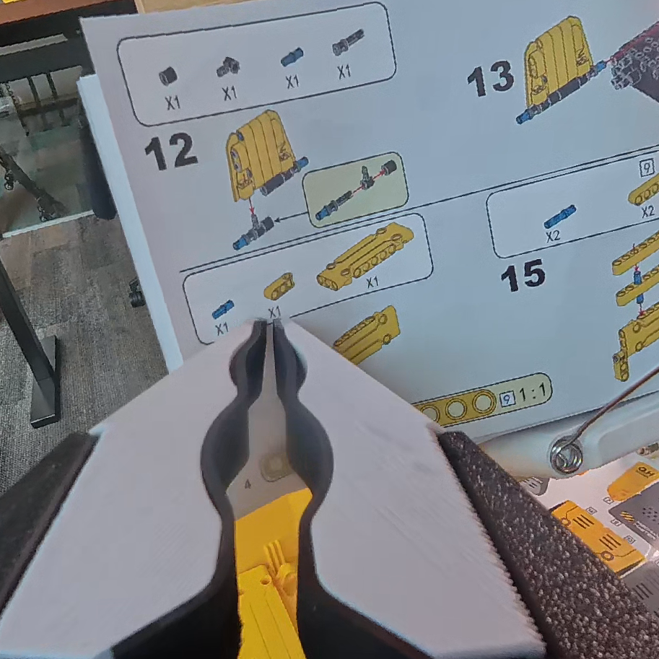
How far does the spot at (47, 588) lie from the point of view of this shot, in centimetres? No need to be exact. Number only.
7
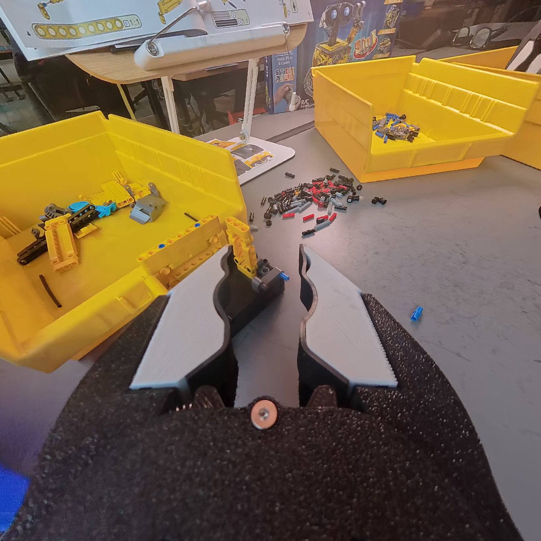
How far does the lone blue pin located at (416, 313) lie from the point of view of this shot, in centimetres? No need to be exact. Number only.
19
